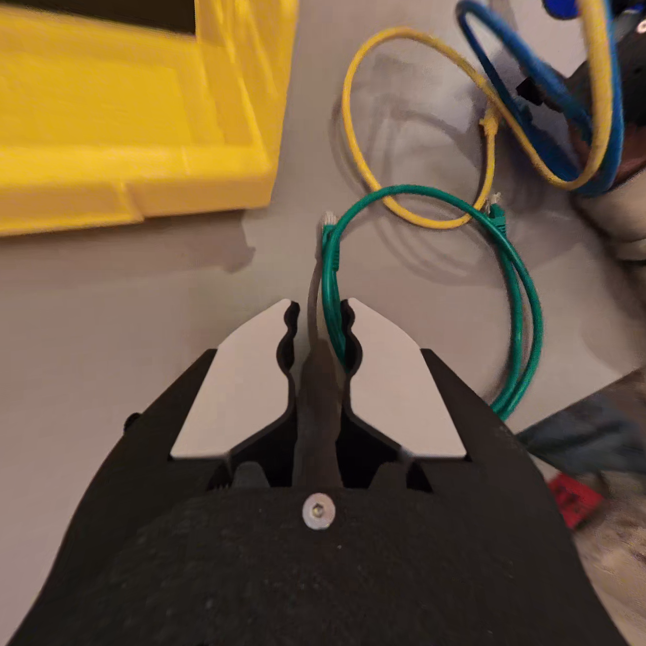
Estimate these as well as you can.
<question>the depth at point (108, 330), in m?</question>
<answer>About 0.137 m.</answer>
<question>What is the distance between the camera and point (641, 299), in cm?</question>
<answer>Looks like 26.7 cm.</answer>
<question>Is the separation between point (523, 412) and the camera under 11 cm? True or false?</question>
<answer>False.</answer>
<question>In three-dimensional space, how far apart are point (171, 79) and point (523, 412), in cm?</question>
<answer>~33.0 cm</answer>
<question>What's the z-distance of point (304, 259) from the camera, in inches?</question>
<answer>7.0 in, roughly.</answer>
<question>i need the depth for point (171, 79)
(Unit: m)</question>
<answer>Depth: 0.178 m.</answer>
